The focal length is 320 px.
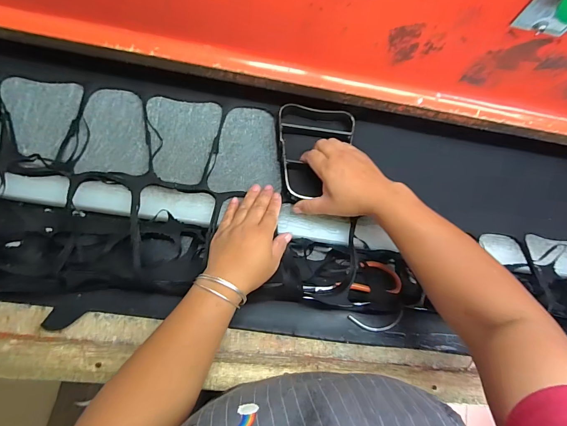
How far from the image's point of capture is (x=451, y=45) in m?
0.384

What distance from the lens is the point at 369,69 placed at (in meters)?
0.438

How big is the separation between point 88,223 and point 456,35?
54.1cm

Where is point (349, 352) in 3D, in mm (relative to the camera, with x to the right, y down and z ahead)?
(96, 203, 447)

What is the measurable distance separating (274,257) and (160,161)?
0.221m

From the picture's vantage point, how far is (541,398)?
8.98 inches

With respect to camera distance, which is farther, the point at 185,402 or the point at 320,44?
the point at 320,44

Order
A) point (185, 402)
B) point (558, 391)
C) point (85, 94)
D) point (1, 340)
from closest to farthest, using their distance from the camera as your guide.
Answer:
point (558, 391) → point (185, 402) → point (1, 340) → point (85, 94)

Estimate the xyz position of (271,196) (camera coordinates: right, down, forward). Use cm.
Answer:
(-1.7, -2.2, 46.3)

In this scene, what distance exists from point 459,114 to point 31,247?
2.115 feet

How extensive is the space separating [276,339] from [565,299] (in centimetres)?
47.2

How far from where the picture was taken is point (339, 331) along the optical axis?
0.445 meters

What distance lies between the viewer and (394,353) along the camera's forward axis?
45.4cm

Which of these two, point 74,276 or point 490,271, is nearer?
point 490,271

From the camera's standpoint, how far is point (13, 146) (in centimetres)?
46.4

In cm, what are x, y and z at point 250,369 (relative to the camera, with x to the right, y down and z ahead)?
(-4.1, 20.0, 39.9)

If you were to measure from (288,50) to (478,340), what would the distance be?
0.417 m

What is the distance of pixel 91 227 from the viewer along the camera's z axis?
47.6cm

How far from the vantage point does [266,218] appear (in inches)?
17.19

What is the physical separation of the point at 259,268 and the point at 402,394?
0.698 ft

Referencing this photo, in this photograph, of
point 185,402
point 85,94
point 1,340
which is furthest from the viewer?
point 85,94

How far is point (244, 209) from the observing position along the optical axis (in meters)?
0.445

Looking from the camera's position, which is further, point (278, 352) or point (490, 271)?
point (278, 352)
